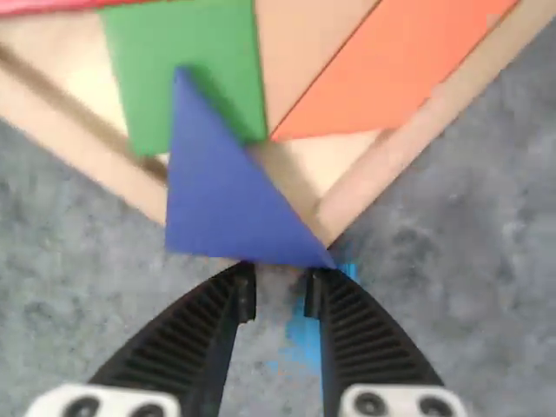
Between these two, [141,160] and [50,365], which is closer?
[141,160]

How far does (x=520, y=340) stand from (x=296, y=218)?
0.099 m

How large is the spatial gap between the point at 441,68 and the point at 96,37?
3.49 inches

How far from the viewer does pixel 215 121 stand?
3.66 inches

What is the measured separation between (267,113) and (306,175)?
0.85 inches

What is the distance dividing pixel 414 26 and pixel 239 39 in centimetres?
4.3

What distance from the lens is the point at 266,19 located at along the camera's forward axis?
0.097 metres

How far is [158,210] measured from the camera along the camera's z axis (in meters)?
0.109

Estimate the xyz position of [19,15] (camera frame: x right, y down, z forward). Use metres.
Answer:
(-0.066, -0.048, 0.096)

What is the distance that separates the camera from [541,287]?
13.4 cm

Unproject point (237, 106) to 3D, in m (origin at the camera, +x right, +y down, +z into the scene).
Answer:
(-0.013, -0.026, 0.101)

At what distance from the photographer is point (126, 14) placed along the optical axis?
0.093m

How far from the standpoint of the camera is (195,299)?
4.07 inches

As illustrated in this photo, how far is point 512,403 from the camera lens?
0.152 m

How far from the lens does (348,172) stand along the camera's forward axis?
0.114 m

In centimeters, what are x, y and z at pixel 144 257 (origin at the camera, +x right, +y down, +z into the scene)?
(-4.5, 1.6, 12.6)

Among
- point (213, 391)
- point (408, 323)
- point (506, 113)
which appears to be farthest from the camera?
point (408, 323)

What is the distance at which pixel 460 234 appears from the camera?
12.6cm

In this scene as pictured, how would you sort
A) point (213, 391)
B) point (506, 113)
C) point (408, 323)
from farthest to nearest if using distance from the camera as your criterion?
point (408, 323), point (506, 113), point (213, 391)

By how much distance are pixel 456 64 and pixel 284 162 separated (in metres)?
0.051

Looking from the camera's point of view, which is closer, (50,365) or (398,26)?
(398,26)

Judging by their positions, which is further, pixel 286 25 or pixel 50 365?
pixel 50 365

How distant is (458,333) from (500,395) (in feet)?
0.122
